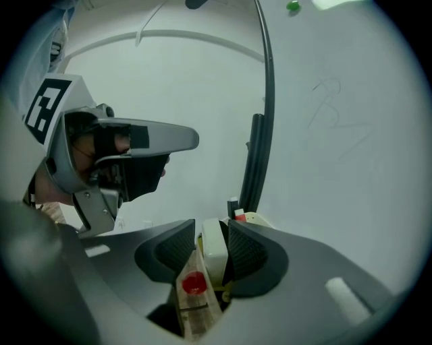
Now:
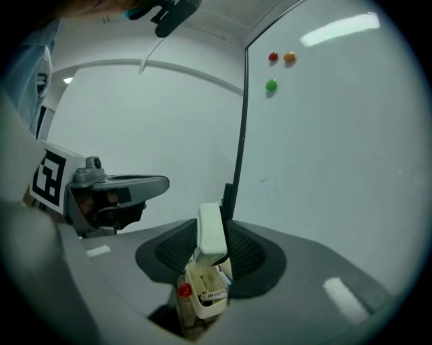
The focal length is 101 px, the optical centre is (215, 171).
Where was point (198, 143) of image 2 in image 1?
[206, 107]
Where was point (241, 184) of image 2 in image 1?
[280, 107]
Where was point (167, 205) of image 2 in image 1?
[177, 176]
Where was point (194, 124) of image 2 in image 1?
[201, 86]
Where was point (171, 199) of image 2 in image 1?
[180, 169]
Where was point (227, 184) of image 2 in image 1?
[255, 116]
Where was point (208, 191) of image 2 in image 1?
[220, 160]
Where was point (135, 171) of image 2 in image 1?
hidden
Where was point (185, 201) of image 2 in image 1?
[196, 171]
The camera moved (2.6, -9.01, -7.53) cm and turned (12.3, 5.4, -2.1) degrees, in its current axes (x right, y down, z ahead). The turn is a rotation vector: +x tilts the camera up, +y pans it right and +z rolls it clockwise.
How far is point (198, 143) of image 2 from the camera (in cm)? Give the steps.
Match in image 1: (206, 107)
Lens distortion: too large to triangulate
Depth ≈ 80.6 cm
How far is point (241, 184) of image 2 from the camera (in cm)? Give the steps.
Match in image 1: (280, 107)
Lens distortion: too large to triangulate
Depth ≈ 21.8 cm
